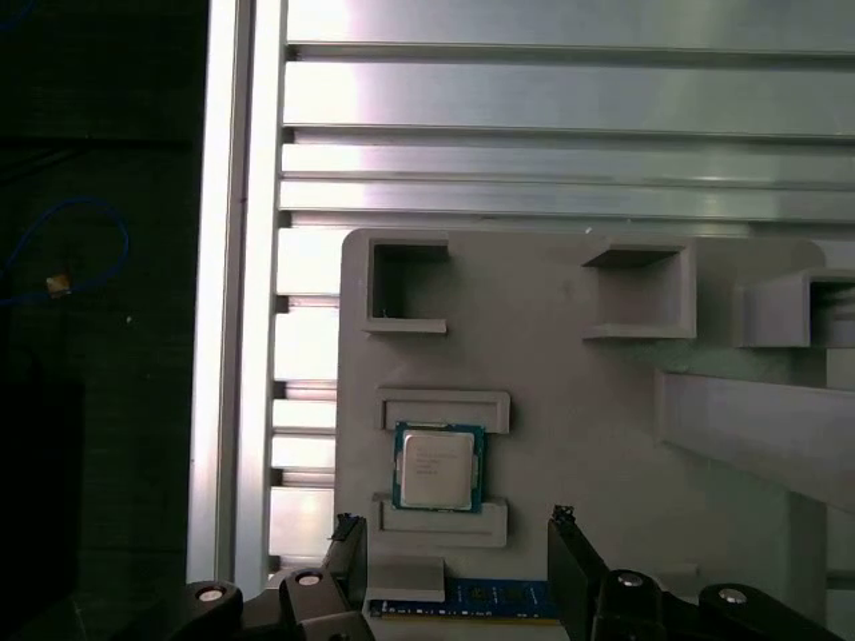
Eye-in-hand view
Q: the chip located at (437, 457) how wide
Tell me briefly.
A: The chip located at (437, 457) is approximately 0.037 metres in width.
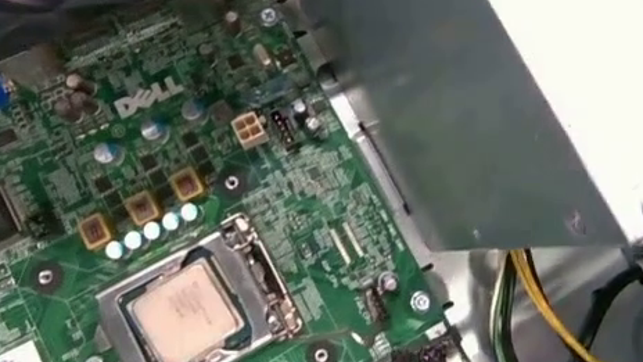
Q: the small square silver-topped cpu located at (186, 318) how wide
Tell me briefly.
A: The small square silver-topped cpu located at (186, 318) is approximately 0.033 metres in width.
